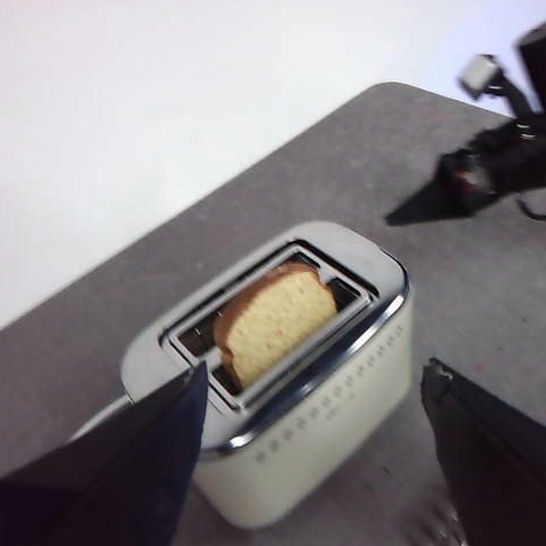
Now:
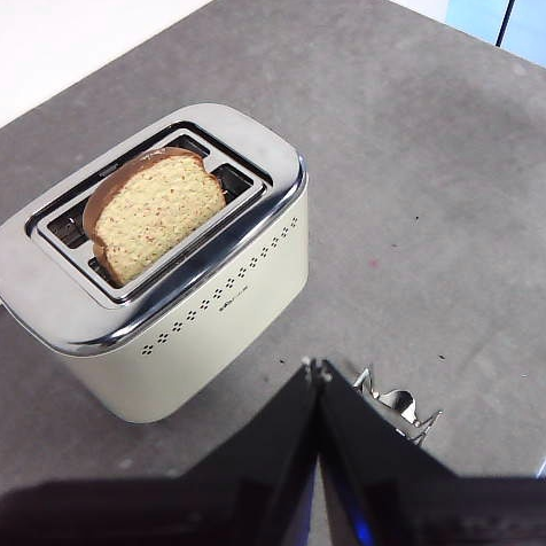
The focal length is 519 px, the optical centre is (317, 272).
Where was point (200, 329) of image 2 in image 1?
[308, 438]
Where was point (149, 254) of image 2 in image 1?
[269, 361]
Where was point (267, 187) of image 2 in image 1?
[373, 298]
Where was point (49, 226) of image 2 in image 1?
[180, 337]
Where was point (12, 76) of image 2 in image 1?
[148, 198]
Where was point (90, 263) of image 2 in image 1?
[214, 371]
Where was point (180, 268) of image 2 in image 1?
[293, 378]
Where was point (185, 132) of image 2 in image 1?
[298, 249]
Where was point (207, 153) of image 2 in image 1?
[317, 267]
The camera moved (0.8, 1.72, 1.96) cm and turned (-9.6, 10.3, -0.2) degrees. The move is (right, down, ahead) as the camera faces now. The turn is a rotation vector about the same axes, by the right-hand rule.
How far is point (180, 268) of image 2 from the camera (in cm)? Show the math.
In image 1: (293, 378)
Lens distortion: small
Corrected for the turn = (293, 378) rotated by (9.6, -10.3, 0.2) degrees = (199, 291)
Parallax in y = 291 - 268 = 23 px
Pixels from centre = 291 - 272 = 19 px
Depth = (focal length * move down - pixels from centre * move ahead) / parallax = (519 * 1.72 - 19 * 1.96) / 23 = (892.68 - 37.24) / 23 = 855.44 / 23 = 37.2 cm
